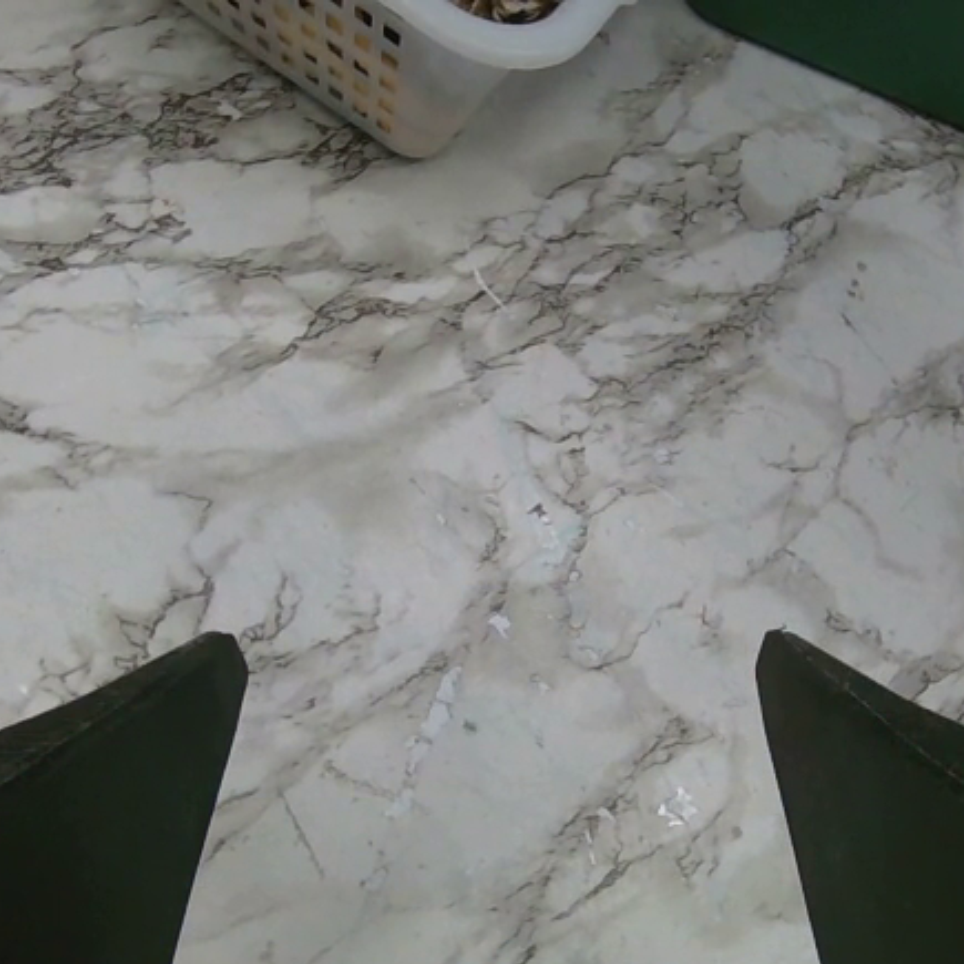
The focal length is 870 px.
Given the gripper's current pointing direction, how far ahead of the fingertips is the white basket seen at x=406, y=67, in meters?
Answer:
Something like 0.221 meters.
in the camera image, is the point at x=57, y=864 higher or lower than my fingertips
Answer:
In the camera image, the point at x=57, y=864 appears lower than the fingertips.
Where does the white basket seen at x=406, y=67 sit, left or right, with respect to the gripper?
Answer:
I'd say left.
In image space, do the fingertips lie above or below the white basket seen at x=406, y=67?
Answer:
In the frame, the fingertips are below the white basket seen at x=406, y=67.
